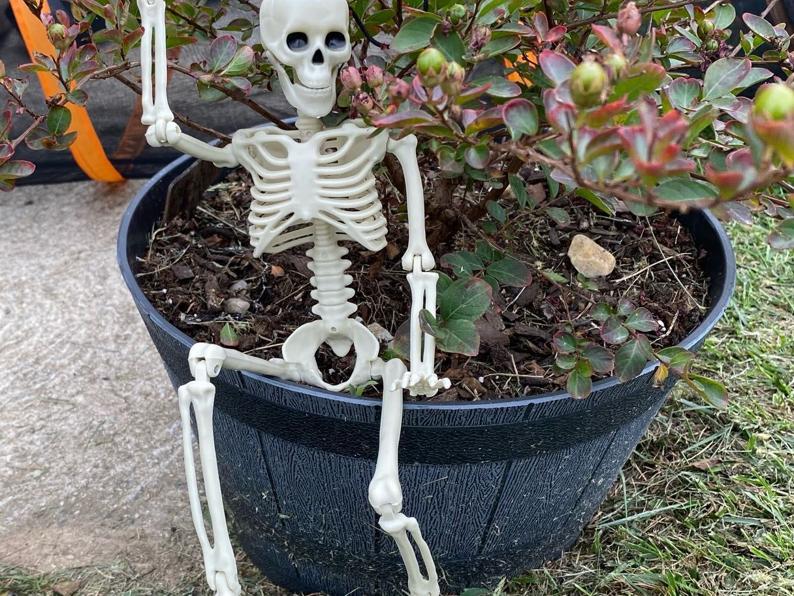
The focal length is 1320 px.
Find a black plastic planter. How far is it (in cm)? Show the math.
Position in the image: (443, 456)
Edges: (218, 451), (625, 456)
Apparent size = √((625 − 218)² + (456 − 451)²) = 407 px
Physical size ≈ 24.9 cm
Depth = focal length × physical size ÷ apparent size = 1320 × 24.9 ÷ 407 = 80.8 cm
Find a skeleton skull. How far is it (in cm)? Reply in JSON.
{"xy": [307, 42], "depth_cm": 68.5}
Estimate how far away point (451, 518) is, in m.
0.807
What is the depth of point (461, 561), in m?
0.852
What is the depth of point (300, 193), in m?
0.711
